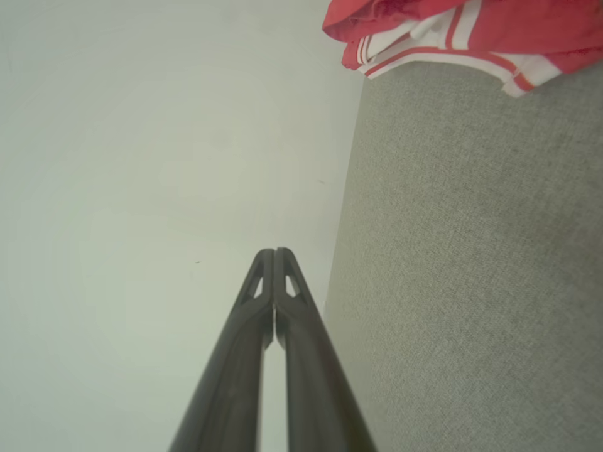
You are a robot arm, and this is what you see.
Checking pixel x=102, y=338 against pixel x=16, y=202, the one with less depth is pixel x=16, y=202.
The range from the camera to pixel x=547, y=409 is 5.5 inches.
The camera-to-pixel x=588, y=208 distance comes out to 5.1 inches.
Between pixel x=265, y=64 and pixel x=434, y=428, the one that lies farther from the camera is pixel x=265, y=64.
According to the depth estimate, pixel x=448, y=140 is 8.8 inches from the camera.
